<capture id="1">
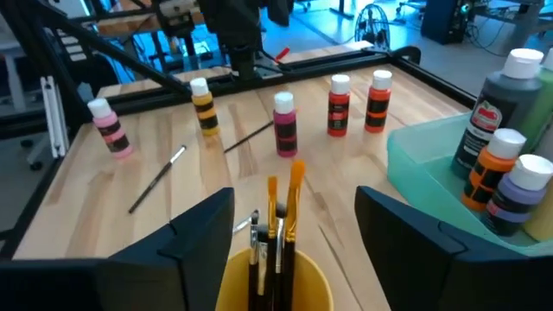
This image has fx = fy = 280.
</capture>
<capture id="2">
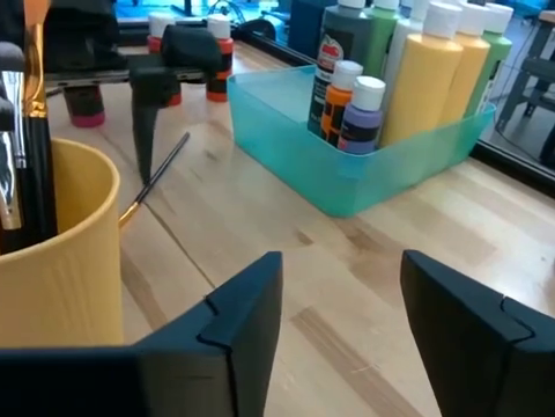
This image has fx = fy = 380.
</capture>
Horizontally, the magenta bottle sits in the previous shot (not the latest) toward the left.
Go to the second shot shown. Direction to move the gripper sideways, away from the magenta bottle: left.
